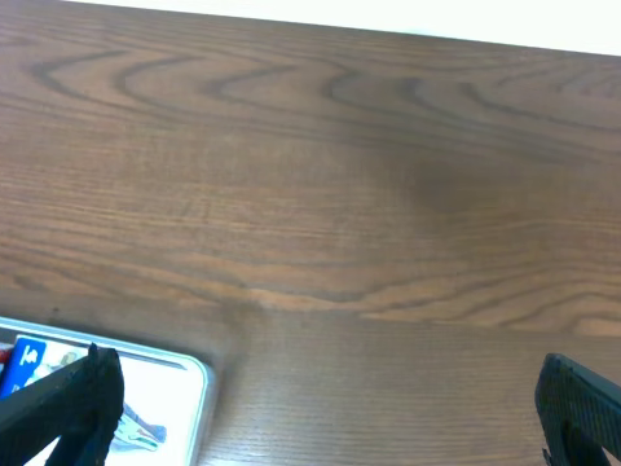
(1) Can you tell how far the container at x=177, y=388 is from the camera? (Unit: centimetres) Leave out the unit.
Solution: 38.0
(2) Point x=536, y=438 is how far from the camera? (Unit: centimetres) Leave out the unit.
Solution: 39.3
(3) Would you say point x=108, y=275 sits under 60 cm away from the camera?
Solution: yes
